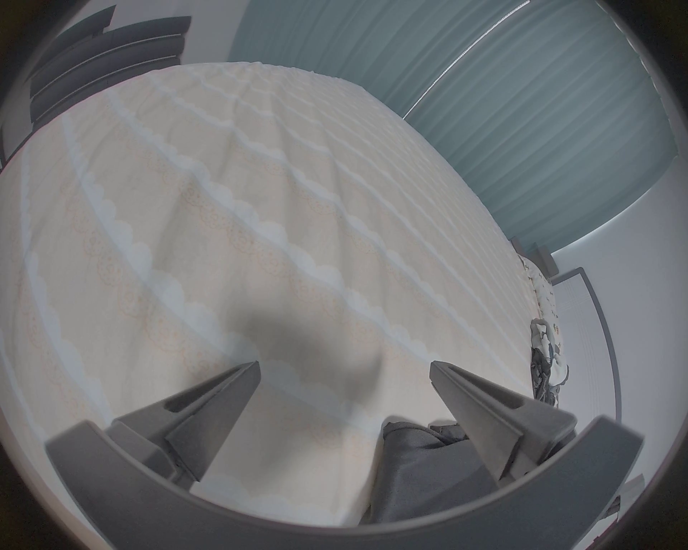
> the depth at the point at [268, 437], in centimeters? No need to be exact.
Maybe 8 cm.
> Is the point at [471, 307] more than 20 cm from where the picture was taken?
Yes.
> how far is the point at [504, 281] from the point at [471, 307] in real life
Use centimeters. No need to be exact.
It comes to 37 cm.
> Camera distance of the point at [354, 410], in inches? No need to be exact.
Depth: 4 in.
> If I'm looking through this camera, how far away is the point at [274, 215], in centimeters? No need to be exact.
Roughly 14 cm.
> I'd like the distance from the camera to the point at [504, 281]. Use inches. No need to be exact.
19 in or so.
